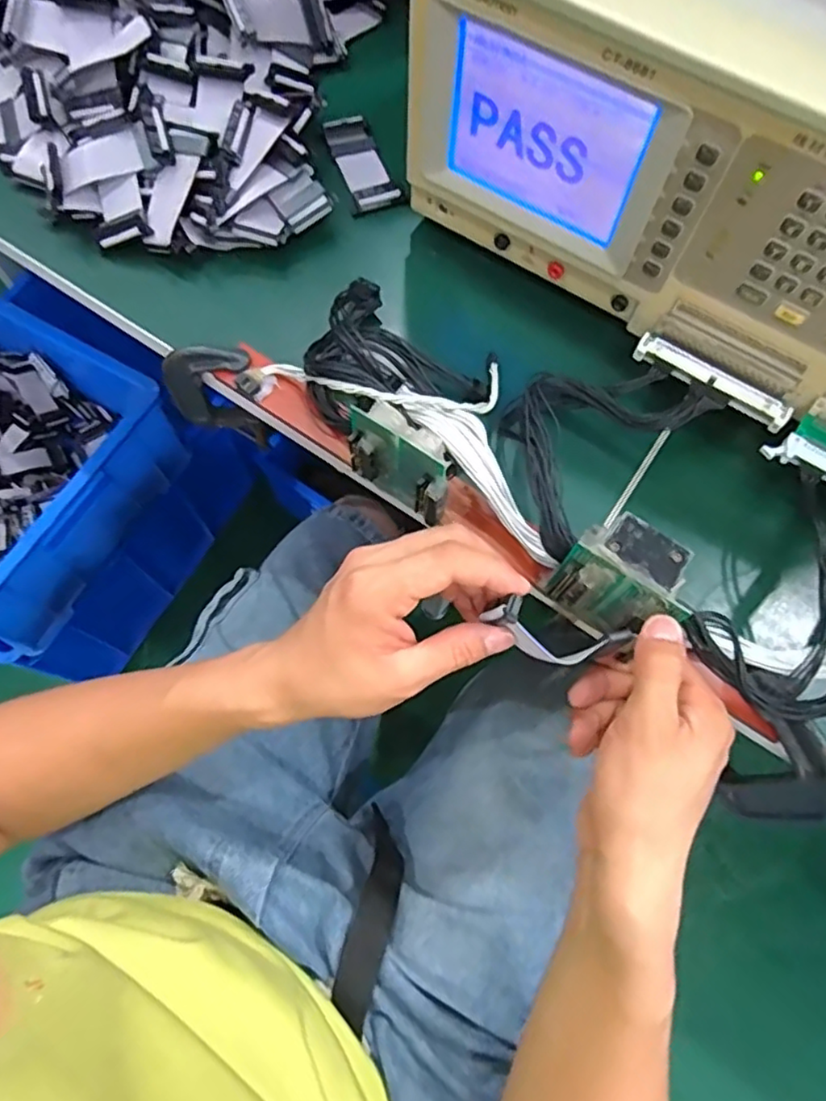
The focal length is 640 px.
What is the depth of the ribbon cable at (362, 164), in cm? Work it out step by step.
Edges: (341, 118), (382, 208)
Real size ≈ 7.8 cm
Size in pixels = sqrt((382 - 341)^2 + (208 - 118)^2) = 99 px
Distance = focal length * real size / size in pixels = 640 * 7.8 / 99 = 50.4 cm
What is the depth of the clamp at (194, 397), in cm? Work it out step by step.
Edges: (165, 358), (266, 444)
Real size ≈ 9.7 cm
Size in pixels = sqrt((266 - 165)^2 + (444 - 358)^2) = 133 px
Distance = focal length * real size / size in pixels = 640 * 9.7 / 133 = 46.7 cm
